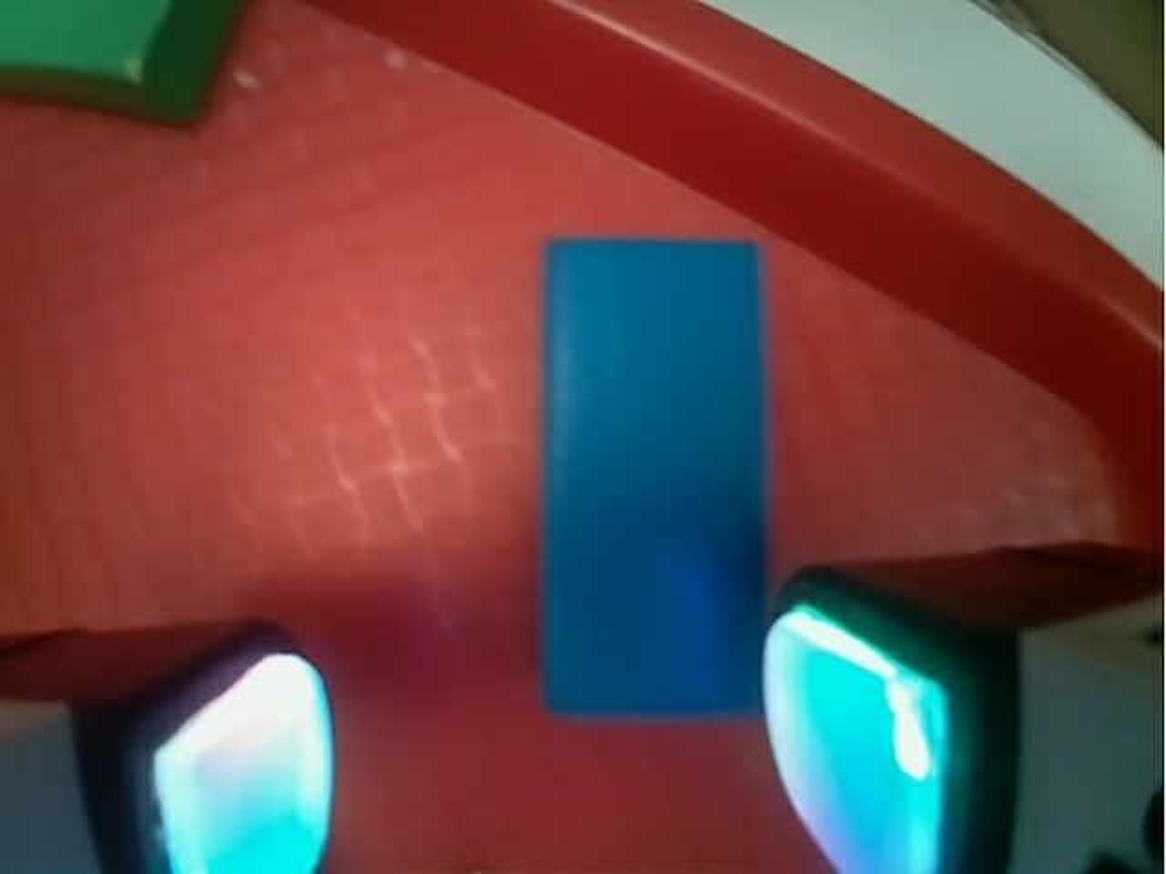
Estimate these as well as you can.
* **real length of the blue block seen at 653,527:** 0.060 m
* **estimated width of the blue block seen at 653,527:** 0.028 m
